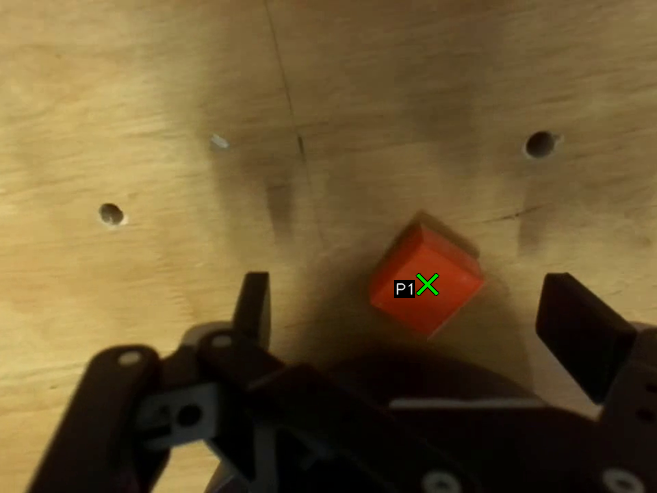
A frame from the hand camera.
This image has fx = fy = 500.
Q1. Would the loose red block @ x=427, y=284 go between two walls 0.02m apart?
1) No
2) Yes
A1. 1

